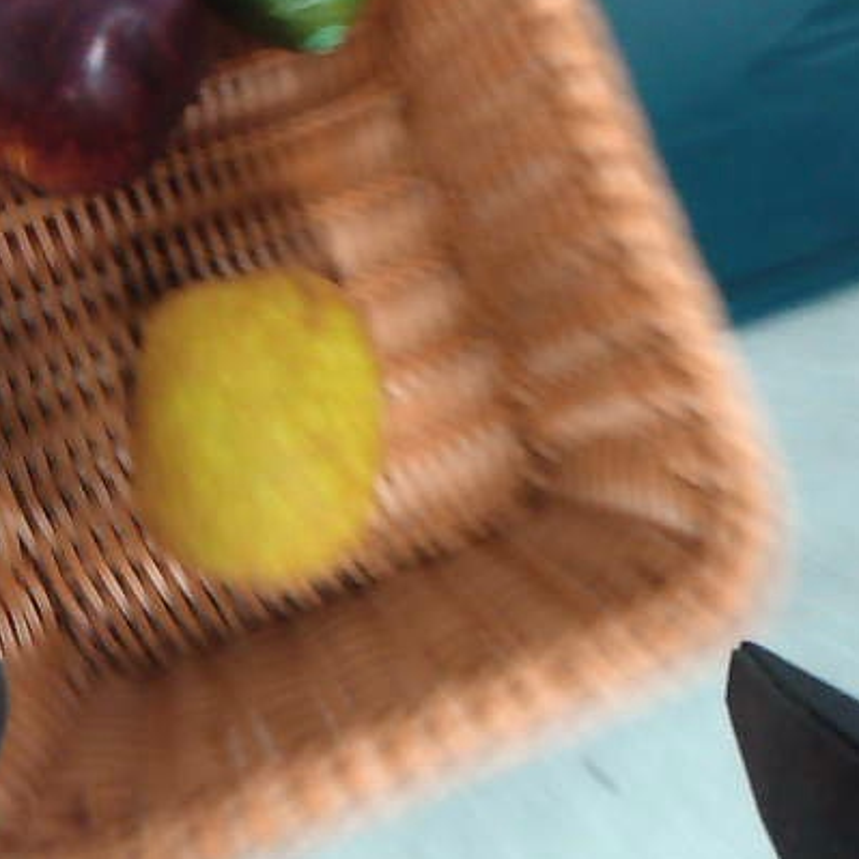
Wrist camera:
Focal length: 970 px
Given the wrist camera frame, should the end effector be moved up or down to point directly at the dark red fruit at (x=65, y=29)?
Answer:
up
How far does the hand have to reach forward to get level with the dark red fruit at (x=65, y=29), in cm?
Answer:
~11 centimeters
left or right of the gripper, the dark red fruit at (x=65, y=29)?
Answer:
left
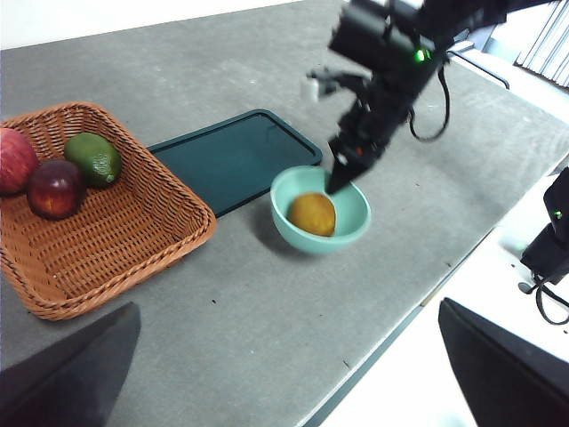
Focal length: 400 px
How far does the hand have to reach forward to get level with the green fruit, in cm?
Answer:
~37 centimeters
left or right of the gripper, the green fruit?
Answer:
left
